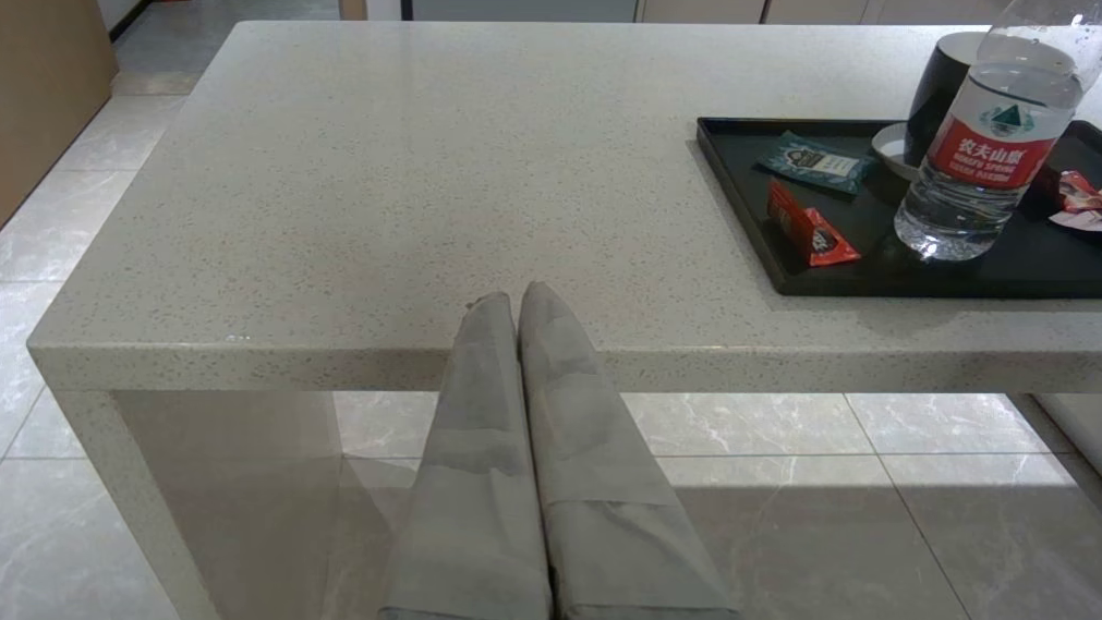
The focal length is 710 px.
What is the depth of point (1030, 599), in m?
1.216
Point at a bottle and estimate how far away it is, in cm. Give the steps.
Position in the image: (1046, 44)
Opposite edges: (969, 72), (1064, 130)
Size in the image = sqrt((1064 - 969)^2 + (130 - 72)^2) = 111 px
Physical size: about 6.5 cm
Depth = focal length * physical size / size in the image = 710 * 6.5 / 111 = 41.6 cm
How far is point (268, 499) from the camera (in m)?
0.847
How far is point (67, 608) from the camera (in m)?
1.200
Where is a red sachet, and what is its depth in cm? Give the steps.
Position in the image: (824, 247)
Opposite edges: (768, 194), (837, 263)
Size in the image = sqrt((837 - 768)^2 + (263 - 194)^2) = 98 px
Physical size: about 7.0 cm
Depth = focal length * physical size / size in the image = 710 * 7.0 / 98 = 50.7 cm
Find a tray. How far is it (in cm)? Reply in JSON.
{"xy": [1046, 262], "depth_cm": 50.3}
